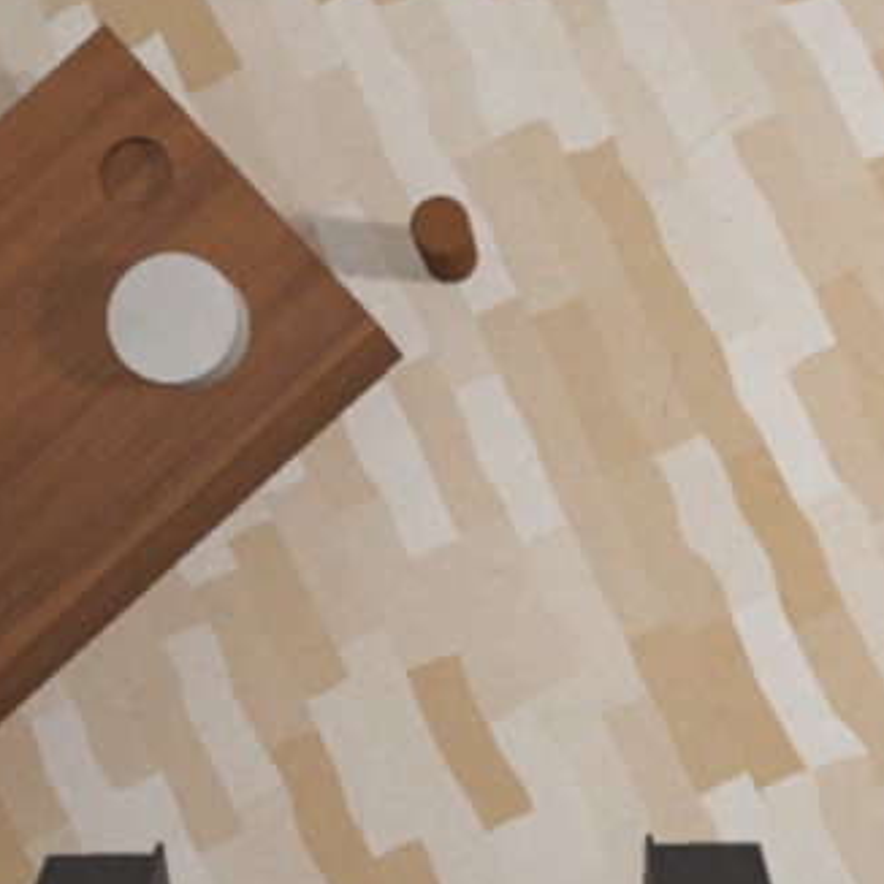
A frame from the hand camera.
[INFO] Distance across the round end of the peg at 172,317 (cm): 3.4 cm
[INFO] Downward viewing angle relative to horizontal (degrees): 84 deg
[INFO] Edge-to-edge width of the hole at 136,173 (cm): 2.1 cm
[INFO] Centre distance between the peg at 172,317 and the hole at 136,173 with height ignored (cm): 4.6 cm
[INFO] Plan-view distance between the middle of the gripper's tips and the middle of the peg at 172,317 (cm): 12.7 cm
